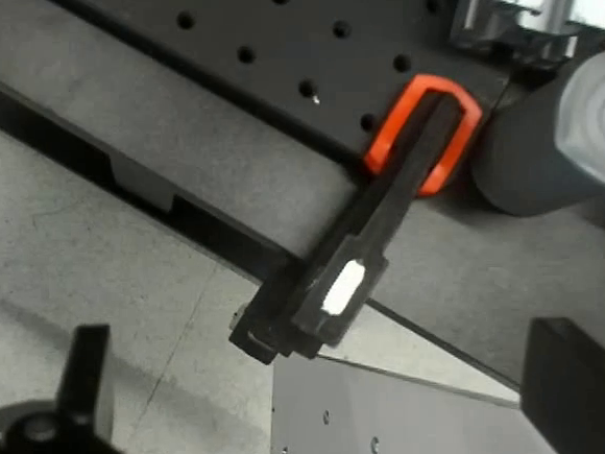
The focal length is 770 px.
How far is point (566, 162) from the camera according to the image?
0.801 feet

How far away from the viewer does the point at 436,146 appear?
0.27 meters

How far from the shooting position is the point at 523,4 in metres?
0.26

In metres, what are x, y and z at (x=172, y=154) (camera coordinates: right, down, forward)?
(-0.049, -0.027, 0.284)

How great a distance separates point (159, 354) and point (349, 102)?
76.8cm

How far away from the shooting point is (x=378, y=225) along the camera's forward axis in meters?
0.25

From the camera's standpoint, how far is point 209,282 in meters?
1.01

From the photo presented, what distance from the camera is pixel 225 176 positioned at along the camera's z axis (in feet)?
0.94

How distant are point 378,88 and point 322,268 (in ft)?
0.25

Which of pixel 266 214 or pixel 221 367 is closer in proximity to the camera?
pixel 266 214

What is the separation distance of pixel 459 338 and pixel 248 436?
2.513ft

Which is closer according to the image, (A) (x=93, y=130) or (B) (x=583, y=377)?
(B) (x=583, y=377)

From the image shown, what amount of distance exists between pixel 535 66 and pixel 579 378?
0.563 feet

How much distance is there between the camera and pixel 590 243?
30.7 cm

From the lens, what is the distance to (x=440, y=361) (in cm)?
106.3

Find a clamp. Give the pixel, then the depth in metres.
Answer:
(354,256), 0.249 metres

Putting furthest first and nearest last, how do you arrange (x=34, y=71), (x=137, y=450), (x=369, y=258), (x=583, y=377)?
(x=137, y=450)
(x=34, y=71)
(x=369, y=258)
(x=583, y=377)

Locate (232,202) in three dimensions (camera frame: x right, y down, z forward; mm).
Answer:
(-27, -9, 286)
